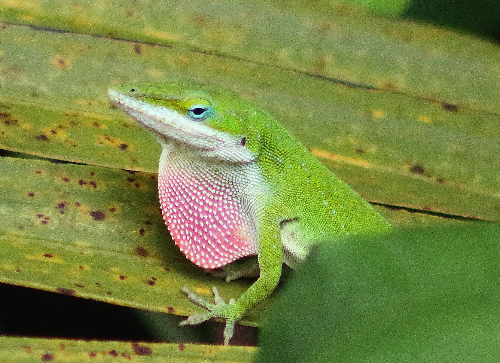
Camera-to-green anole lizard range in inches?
approximately 3.7 inches
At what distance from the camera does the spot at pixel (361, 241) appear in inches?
approximately 2.1 inches
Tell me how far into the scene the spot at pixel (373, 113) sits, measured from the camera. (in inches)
approximately 4.2 inches
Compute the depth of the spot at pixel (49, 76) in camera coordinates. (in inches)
approximately 3.9 inches
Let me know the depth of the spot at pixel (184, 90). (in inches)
approximately 3.4 inches
